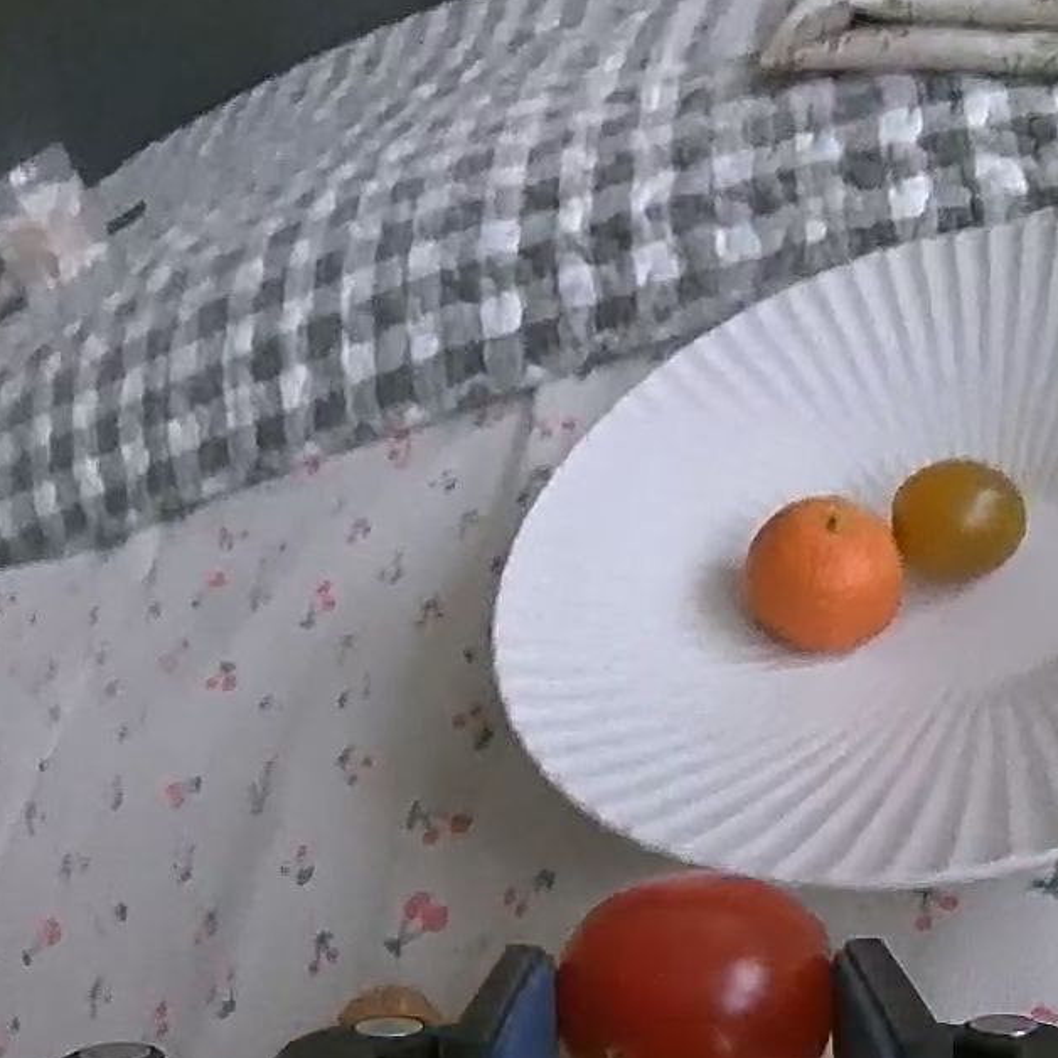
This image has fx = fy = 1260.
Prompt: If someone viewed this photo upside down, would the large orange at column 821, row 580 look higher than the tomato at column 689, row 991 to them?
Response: No.

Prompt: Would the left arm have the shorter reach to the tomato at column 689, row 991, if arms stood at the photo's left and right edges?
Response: No.

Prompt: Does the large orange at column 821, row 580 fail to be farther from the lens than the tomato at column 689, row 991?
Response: No.

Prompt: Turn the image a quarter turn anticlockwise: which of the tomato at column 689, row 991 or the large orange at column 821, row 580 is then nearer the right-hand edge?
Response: The tomato.

